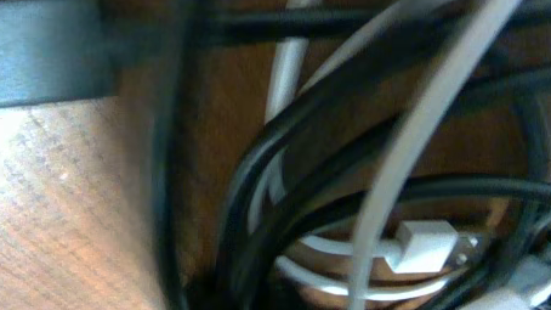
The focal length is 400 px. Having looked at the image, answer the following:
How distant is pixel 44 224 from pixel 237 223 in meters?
0.037

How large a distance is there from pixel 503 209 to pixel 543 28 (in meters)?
0.051

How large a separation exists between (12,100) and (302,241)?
6.6cm

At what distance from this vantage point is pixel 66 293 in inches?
3.24

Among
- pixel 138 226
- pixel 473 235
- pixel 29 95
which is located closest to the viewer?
pixel 29 95

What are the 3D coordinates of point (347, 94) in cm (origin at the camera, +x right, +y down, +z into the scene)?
(1.2, -1.1, 7.0)

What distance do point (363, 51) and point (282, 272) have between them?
0.056 metres

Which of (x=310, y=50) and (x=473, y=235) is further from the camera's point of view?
(x=473, y=235)

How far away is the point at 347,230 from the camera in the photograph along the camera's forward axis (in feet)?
0.319

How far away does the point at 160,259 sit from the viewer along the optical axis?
8.3cm

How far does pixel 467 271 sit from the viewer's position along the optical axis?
12.1 cm

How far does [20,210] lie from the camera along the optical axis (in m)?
0.068

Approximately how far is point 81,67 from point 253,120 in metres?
0.030

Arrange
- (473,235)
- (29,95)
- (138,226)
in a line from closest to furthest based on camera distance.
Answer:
(29,95), (138,226), (473,235)

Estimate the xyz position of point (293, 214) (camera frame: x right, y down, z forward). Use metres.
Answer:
(0.003, 0.012, 0.081)

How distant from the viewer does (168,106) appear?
65mm

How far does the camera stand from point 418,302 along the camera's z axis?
4.89 inches

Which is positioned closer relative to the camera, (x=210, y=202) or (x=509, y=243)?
(x=210, y=202)

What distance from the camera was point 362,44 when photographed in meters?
0.069

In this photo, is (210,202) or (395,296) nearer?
(210,202)

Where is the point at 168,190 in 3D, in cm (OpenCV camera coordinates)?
(-2.1, 0.7, 7.5)

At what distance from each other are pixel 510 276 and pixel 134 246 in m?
0.110

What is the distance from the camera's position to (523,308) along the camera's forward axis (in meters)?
0.120
